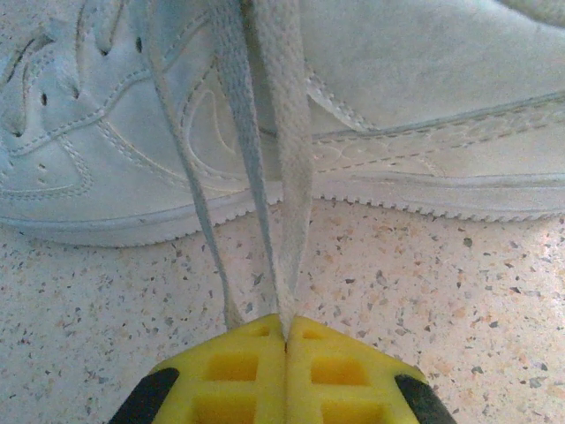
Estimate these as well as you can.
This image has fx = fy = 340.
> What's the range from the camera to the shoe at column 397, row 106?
About 7.4 cm
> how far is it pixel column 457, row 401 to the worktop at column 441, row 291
About 3.7 cm
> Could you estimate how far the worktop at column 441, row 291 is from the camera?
About 13.0 cm
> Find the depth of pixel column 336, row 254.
About 14.1 cm
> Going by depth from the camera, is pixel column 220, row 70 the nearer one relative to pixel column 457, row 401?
Yes
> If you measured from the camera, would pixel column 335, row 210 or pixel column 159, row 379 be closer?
Pixel column 159, row 379
